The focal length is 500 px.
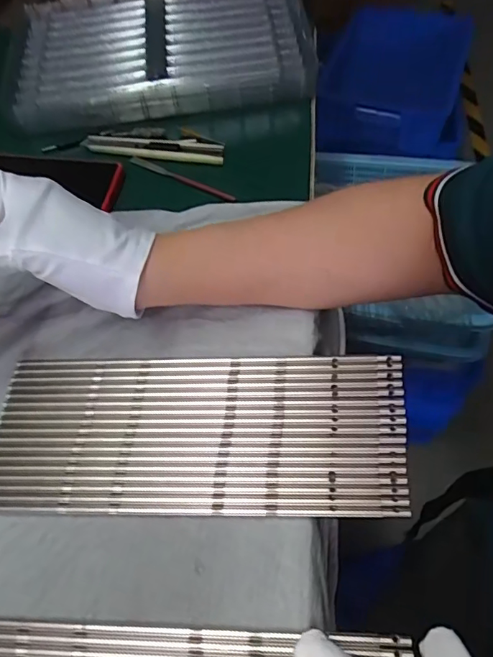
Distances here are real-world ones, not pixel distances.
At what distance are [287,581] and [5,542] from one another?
161 millimetres

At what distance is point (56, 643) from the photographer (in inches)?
9.91

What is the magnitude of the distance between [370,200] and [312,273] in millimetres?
62

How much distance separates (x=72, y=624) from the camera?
25.8 centimetres

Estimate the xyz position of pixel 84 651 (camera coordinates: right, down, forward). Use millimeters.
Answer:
(-83, 165, 249)

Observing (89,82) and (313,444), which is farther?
(89,82)

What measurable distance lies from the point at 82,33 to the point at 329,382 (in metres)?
0.411

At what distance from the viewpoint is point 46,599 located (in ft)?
0.874

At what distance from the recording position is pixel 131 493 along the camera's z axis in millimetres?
290

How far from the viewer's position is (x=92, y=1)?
50.6cm

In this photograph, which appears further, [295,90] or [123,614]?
[295,90]

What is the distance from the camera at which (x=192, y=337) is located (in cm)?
34.5

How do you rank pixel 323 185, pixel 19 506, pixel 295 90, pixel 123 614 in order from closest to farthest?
pixel 123 614, pixel 19 506, pixel 295 90, pixel 323 185

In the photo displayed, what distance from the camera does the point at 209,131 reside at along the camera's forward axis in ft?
1.516

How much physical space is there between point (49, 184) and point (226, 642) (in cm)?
26.5

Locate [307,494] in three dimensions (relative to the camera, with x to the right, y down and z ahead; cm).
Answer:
(3.5, 9.4, 28.3)

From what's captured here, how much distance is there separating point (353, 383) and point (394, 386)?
0.082 feet

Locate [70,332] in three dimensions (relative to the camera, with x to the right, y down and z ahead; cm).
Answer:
(-12.3, 0.3, 35.1)

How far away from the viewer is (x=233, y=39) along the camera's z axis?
479 millimetres

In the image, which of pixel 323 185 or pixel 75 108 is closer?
pixel 75 108

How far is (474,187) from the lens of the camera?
0.292 m

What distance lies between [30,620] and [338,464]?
0.188m

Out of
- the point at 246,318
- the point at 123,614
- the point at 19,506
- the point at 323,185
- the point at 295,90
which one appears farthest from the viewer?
the point at 323,185
